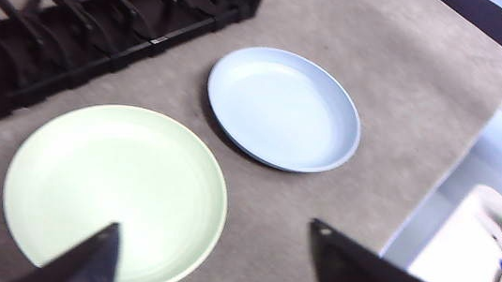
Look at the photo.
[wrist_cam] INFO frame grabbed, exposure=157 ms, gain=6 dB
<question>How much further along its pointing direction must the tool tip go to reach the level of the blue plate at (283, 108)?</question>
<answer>Something like 419 mm.</answer>
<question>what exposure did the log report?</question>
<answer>The log reports an exposure of 157 ms.</answer>
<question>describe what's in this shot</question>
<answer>A pale green plate and a light blue plate lie on a grey-brown surface, with a black rack at the top left, part of a greyish bin with something white at the right, and blurry dark gripper fingers at the bottom.</answer>
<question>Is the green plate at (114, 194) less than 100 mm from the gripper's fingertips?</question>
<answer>no</answer>
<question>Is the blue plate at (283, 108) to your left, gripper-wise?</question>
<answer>no</answer>
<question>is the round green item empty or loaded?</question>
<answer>empty</answer>
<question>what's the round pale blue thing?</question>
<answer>It looks like a shallow plate.</answer>
